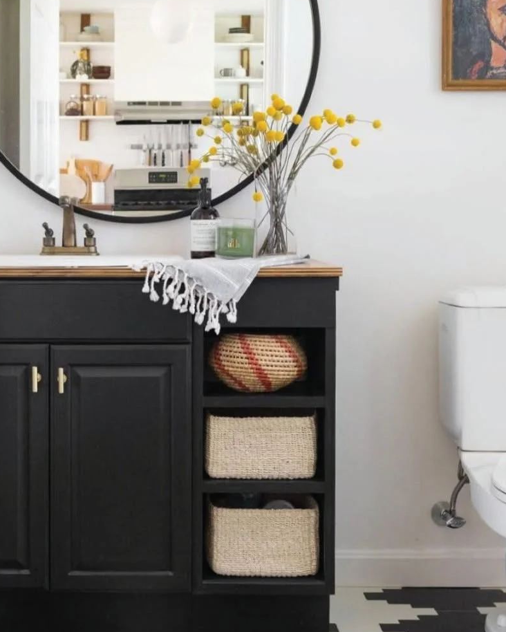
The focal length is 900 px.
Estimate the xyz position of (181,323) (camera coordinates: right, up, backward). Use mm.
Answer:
(-163, -17, -2040)

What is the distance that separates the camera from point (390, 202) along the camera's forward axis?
2493 mm

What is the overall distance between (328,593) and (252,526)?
0.76 ft

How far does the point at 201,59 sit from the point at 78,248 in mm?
618

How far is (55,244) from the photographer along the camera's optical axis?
2.40m

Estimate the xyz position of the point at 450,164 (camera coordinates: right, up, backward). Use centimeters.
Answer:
(55, 42, -249)

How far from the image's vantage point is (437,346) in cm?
253

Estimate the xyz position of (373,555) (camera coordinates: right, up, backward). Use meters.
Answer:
(0.34, -0.67, -2.56)

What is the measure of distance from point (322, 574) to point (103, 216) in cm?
110

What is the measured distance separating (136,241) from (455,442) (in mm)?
1018

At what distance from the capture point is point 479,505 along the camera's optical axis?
201 cm

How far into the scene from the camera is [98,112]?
2.42 metres

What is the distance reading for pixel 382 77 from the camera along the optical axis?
246 cm

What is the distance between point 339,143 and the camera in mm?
2474

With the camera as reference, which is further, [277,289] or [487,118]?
[487,118]

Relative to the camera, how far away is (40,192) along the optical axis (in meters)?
2.43

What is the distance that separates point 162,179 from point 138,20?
1.43ft

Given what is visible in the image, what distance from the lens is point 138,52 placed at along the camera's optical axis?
7.91 feet

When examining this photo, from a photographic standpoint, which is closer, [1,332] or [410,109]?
[1,332]

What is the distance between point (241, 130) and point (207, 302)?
593 mm
